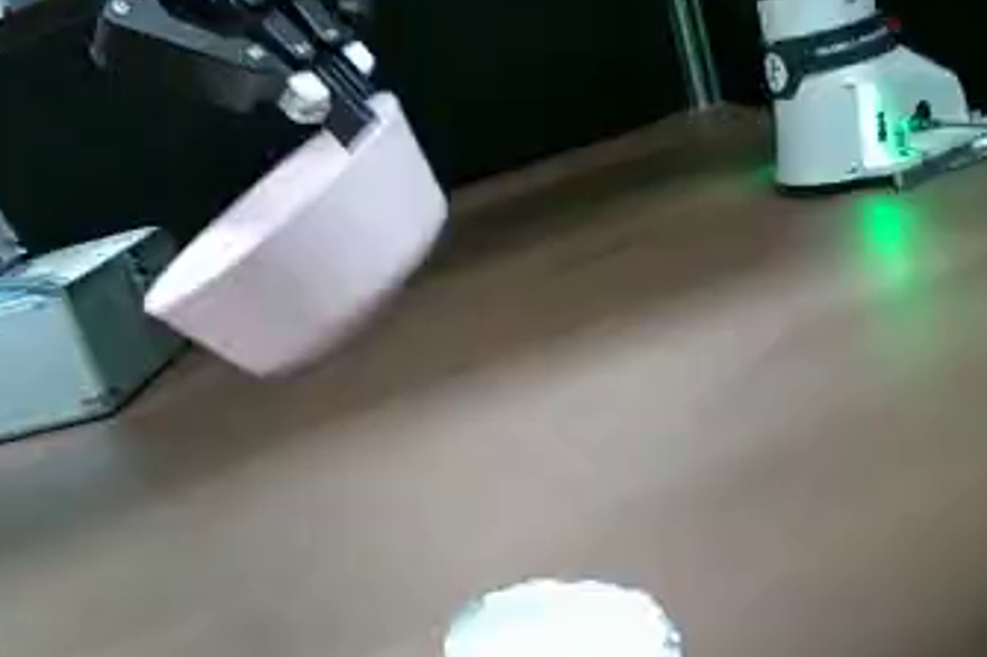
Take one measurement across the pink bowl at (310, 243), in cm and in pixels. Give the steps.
True size: about 9.7 cm
Opposite edges: (205, 344), (422, 154)
Size in the image = sqrt((422 - 205)^2 + (344 - 154)^2) = 288 px
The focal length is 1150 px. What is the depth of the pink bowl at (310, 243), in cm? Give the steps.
Distance = focal length * true size / size in the image = 1150 * 9.7 / 288 = 38.7 cm
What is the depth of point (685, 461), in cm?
63.6
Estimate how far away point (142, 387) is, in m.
1.067
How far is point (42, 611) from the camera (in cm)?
66.5
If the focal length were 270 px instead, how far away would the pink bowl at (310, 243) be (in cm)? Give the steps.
Distance = focal length * true size / size in the image = 270 * 9.7 / 288 = 9.1 cm
